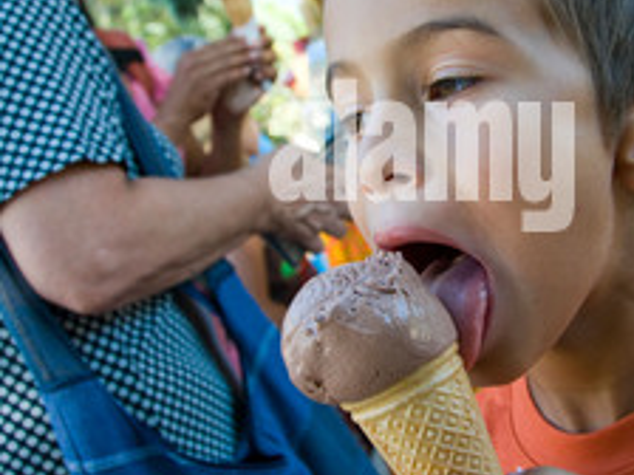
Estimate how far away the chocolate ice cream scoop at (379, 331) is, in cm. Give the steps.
Opposite edges: (292, 382), (435, 295)
Real span ≈ 5.6 cm
Apparent span = √((435 − 292)² + (382 − 295)²) = 167 px
Focal length ≈ 830 px
Depth = focal length × real span ÷ apparent span = 830 × 5.6 ÷ 167 = 27.8 cm
